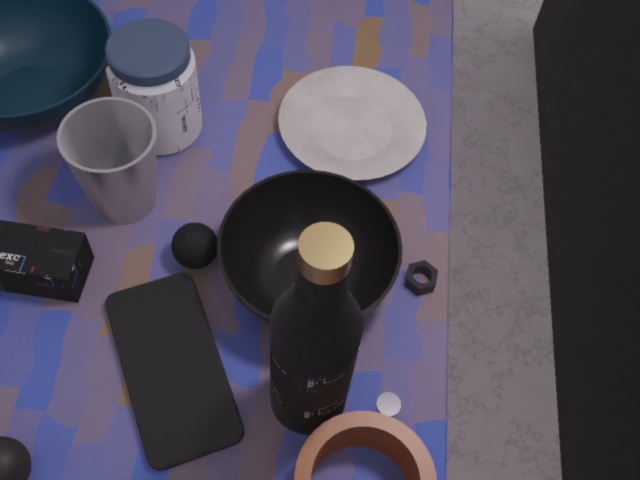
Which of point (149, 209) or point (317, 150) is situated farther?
point (317, 150)

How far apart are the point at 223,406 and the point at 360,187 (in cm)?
21.1

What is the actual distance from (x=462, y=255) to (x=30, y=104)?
0.880 metres

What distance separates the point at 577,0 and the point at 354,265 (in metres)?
1.000

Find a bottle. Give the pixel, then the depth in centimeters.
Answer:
(315,332), 45.5 centimeters

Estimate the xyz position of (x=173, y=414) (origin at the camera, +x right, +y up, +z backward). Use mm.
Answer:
(-112, -133, -584)

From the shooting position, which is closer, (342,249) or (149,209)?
(342,249)

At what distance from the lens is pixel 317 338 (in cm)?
45.8

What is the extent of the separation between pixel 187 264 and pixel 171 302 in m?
0.034

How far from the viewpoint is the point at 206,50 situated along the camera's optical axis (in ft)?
2.623

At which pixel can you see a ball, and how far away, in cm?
(194, 245), 63.1 cm

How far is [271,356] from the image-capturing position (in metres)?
0.516

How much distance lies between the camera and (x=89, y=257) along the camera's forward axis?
64.7 cm

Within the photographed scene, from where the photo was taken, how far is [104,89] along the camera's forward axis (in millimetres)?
763

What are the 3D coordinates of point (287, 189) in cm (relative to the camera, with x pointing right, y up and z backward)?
(-2.8, 4.4, -66.0)

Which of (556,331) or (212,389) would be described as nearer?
(212,389)

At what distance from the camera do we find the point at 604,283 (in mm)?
1122

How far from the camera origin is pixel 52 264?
60.9 cm

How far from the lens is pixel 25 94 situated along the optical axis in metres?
0.749
